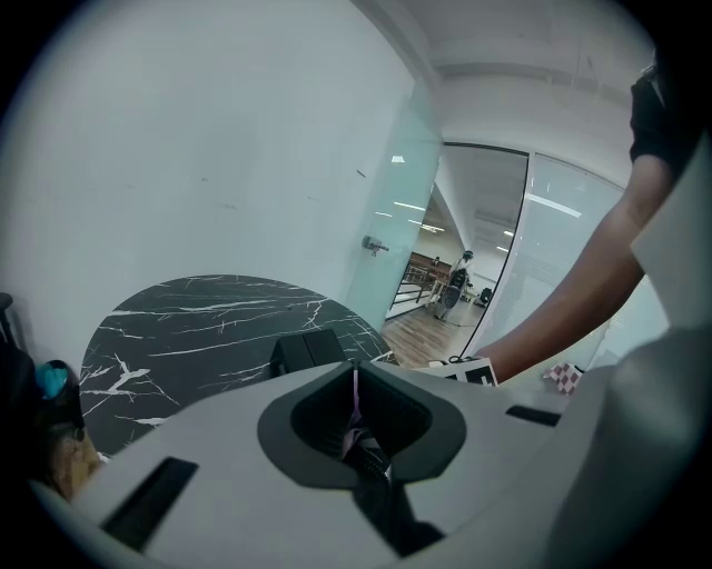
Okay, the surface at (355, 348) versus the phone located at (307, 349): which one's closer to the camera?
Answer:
the phone located at (307, 349)
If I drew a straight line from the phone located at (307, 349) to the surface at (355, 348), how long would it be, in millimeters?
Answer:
224 mm
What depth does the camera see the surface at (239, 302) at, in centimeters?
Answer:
47.5 cm
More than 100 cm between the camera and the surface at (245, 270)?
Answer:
no
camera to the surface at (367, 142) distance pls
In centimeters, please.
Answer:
87.2 cm
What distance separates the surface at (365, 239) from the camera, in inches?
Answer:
38.2 in
